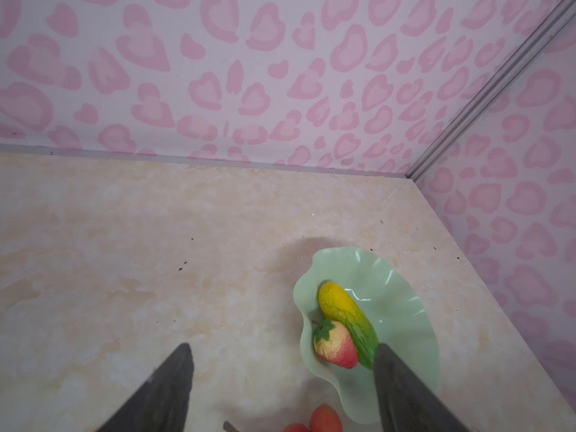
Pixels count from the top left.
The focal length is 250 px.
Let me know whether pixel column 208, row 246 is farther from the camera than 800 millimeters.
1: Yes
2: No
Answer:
2
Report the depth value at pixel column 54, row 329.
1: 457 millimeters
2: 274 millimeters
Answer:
2
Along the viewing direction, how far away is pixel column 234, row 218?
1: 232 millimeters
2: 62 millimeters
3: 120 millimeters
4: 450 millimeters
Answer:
4
